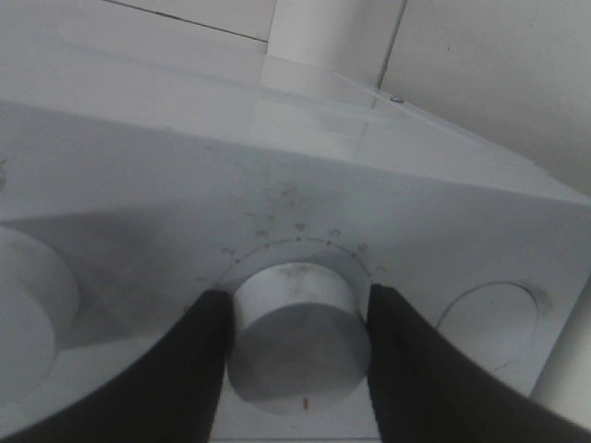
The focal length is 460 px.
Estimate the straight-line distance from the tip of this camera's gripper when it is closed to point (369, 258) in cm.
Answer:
2.7

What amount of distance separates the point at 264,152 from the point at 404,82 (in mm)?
248

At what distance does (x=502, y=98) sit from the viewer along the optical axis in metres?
0.226

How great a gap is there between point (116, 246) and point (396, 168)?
0.073 metres

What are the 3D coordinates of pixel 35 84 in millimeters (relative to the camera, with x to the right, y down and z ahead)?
(-62, -29, 111)

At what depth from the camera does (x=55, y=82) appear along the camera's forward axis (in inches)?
4.64

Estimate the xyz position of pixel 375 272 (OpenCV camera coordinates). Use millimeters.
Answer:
(22, 19, 128)

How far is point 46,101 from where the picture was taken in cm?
10.2

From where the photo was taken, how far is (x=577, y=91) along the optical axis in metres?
0.183

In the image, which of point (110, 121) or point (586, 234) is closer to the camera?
point (110, 121)

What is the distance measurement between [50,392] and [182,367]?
0.067m

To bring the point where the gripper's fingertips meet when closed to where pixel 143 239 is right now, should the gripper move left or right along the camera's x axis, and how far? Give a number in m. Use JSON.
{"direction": "left", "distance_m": 0.037}

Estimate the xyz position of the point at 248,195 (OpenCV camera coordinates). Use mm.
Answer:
(-11, -2, 113)

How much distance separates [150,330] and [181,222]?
0.106ft

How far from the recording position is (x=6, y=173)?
0.331 ft

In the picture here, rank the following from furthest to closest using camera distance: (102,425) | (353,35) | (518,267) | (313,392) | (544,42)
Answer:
(353,35), (544,42), (518,267), (313,392), (102,425)

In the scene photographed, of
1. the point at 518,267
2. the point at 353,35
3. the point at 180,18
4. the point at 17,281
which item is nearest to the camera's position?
the point at 17,281

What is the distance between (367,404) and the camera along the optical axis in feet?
0.482

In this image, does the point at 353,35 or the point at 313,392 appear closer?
the point at 313,392

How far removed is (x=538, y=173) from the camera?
16.2 cm

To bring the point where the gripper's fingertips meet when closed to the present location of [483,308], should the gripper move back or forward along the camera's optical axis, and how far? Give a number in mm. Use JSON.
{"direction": "forward", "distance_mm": 20}

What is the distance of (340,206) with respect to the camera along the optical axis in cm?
11.9

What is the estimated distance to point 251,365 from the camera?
0.357 ft

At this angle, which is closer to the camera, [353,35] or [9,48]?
[9,48]

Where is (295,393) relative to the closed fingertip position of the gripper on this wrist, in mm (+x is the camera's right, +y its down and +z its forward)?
(0, 15, -7)

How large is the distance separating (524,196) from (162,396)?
0.107m
